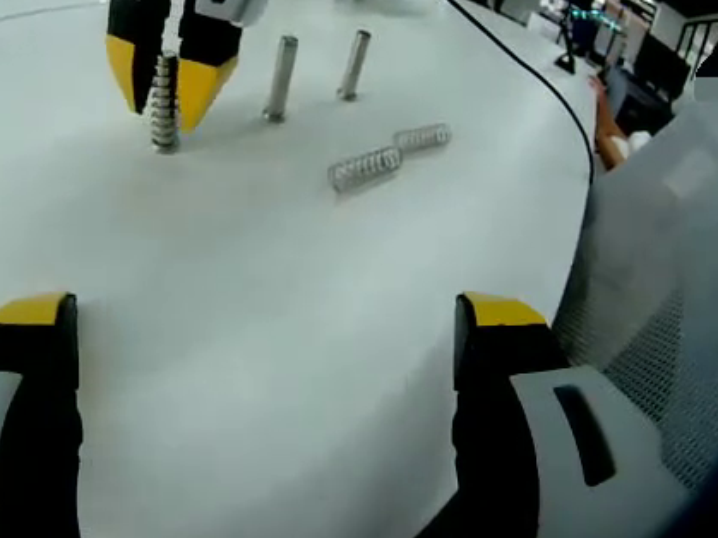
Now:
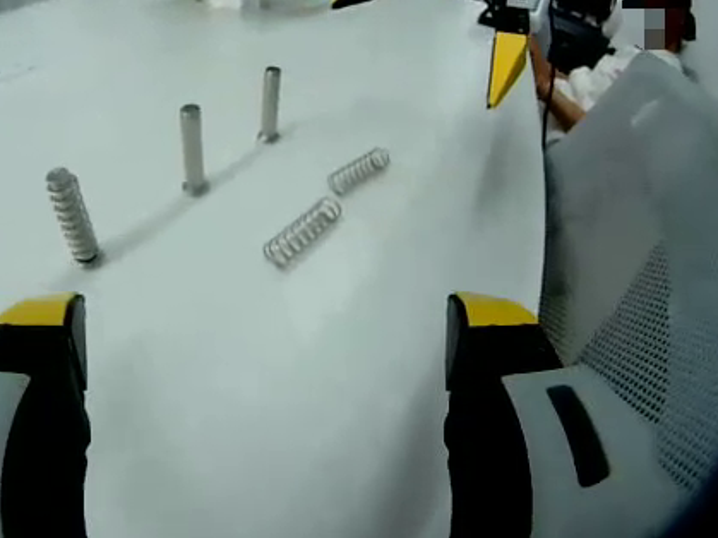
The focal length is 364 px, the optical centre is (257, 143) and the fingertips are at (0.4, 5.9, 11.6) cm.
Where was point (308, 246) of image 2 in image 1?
[367, 182]
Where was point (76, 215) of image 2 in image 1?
[171, 96]
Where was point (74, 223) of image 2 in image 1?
[167, 103]
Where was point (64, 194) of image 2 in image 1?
[169, 71]
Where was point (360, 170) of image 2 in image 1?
[424, 138]
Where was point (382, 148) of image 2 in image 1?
[447, 125]
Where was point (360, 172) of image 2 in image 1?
[423, 140]
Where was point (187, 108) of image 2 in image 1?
[286, 39]
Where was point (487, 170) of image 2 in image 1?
[535, 175]
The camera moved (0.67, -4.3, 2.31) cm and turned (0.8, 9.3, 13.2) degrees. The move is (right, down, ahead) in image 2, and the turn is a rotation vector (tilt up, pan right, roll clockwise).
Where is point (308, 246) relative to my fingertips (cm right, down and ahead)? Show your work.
Match in image 1: (367, 182)
Lens distortion: small
Without the rotation = (367, 182) rotated by (-0.8, -9.3, -13.2) degrees = (312, 167)
Disparity in y = 167 − 246 = -79 px
Pixels from centre = 167 − 143 = 24 px
Depth = (focal length × move down − pixels from centre × move ahead) ÷ disparity = (364 × (-4.3) − 24 × 2.31) ÷ (-79) = (-1565.2 − 55.44) ÷ (-79) = -1620.64 ÷ (-79) = 20.5 cm
Right of the camera ≈ 3.0 cm
Down from the camera ≈ 6.1 cm
Offset = (right, down, depth) − fingertips = (3.0, 6.1, 20.5) − (0.4, 5.9, 11.6) = (2.6, 0.2, 8.9) cm
Between the fingers? no
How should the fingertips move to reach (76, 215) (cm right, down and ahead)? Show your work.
Match in image 1: (171, 96)
Lens distortion: too large to triangulate
Depth ≈ 15.7 cm
Right of the camera ≈ -8.7 cm
Down from the camera ≈ 3.5 cm
Offset = (right, down, depth) − fingertips = (-8.7, 3.5, 15.7) − (0.4, 5.9, 11.6) = (-9.1, -2.4, 4.1) cm
Between the fingers? no
